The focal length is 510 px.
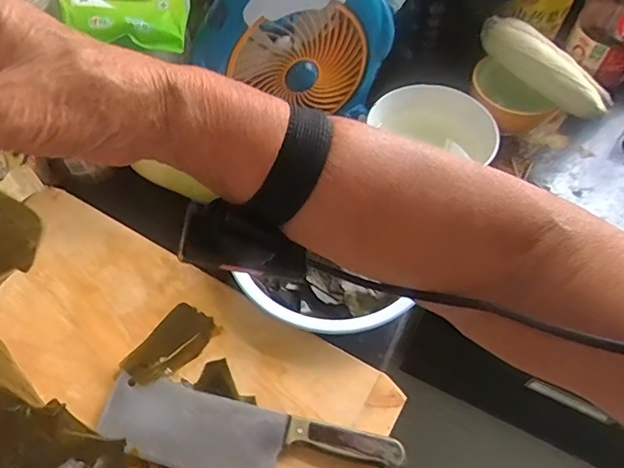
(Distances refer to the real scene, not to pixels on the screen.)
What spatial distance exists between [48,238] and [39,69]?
0.49m

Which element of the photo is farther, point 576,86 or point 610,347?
point 576,86

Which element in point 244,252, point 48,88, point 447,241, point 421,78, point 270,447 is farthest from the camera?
point 421,78

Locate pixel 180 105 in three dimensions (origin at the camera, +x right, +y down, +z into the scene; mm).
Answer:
(-55, -54, 211)

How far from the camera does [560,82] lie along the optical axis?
0.66 metres

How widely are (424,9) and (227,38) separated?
31.0cm

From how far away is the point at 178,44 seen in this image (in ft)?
1.75

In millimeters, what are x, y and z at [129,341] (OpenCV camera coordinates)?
(-199, 117, 542)

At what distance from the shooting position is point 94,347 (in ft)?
1.77

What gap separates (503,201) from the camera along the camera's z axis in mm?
237

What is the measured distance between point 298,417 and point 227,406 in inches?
2.77

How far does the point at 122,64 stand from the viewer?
20.4 centimetres

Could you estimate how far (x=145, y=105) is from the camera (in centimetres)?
20.7

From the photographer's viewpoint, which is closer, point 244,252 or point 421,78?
point 244,252

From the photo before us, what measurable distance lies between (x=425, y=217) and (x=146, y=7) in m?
0.44

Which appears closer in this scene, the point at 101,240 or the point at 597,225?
the point at 597,225

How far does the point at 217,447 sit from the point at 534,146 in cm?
59.8

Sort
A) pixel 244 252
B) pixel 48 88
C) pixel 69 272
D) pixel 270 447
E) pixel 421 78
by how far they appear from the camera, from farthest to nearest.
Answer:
1. pixel 421 78
2. pixel 69 272
3. pixel 270 447
4. pixel 244 252
5. pixel 48 88

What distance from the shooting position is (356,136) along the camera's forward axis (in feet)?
0.77

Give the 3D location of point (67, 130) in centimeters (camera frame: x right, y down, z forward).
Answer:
(-9.6, -4.1, 19.6)

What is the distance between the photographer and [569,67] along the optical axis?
2.131 feet

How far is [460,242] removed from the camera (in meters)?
0.24

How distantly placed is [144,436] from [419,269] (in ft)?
1.16
